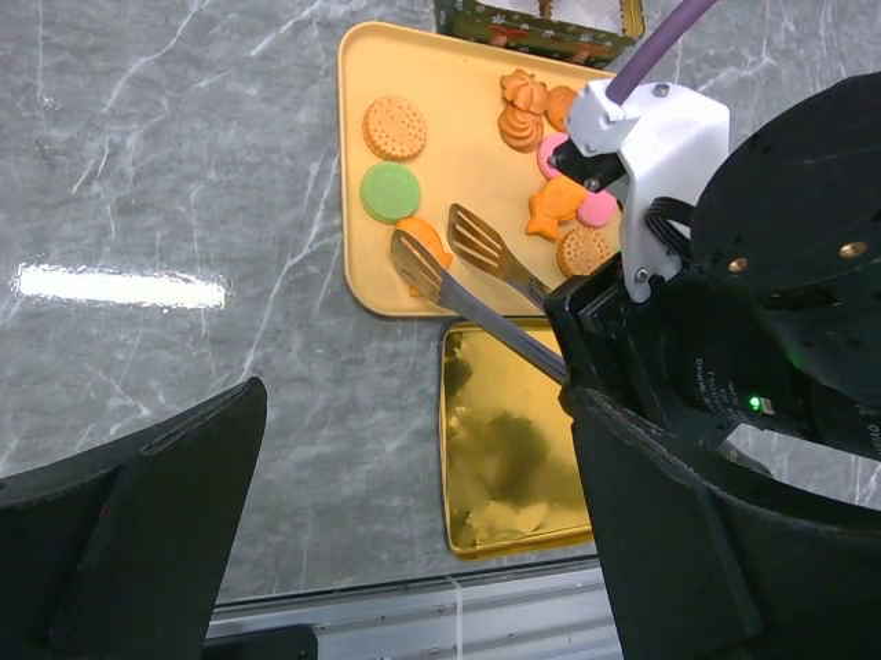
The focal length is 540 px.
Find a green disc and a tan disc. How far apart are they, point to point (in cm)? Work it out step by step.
Green disc: pixel (388, 191), depth ≈ 39.1 cm
Tan disc: pixel (397, 127), depth ≈ 39.5 cm
Offset in the image plane ≈ 4.9 cm
Depth offset = 39.5 − 39.1 = 0.4 cm
Total distance = √(offset in the image plane² + depth offset²) = √(4.9² + 0.4²) = 4.9 cm
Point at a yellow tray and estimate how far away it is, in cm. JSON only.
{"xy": [460, 102], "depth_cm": 43.0}
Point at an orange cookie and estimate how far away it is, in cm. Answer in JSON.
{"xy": [421, 235], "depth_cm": 39.0}
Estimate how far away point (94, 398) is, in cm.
31.7
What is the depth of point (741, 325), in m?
0.185
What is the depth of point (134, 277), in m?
0.331
